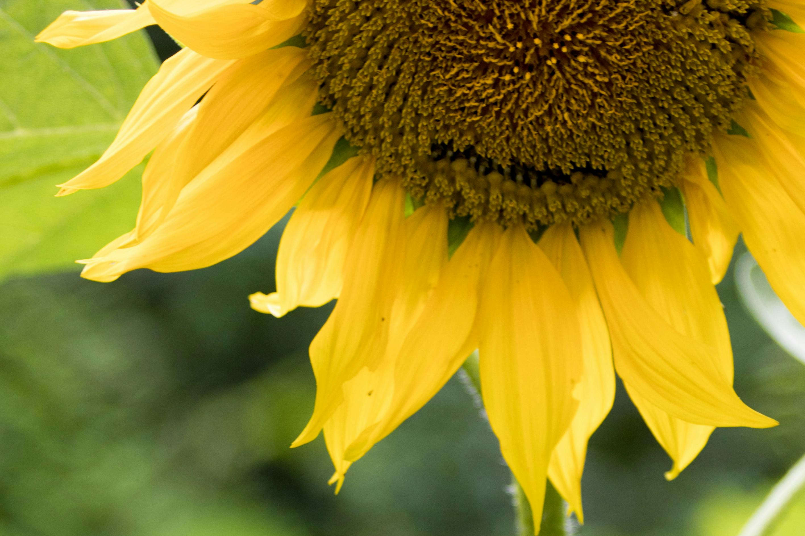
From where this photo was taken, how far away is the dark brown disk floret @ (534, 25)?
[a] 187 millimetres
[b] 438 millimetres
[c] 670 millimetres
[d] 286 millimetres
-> d
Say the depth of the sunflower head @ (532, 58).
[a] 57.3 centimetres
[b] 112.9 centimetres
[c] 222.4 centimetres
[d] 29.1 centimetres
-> d
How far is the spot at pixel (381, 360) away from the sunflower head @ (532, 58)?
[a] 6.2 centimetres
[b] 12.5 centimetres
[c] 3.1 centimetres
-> a
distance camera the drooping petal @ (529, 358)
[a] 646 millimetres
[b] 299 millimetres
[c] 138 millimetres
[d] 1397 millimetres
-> b
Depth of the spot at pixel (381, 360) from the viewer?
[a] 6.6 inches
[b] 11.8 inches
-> b
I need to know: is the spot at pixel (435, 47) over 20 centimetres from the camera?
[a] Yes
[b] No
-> a
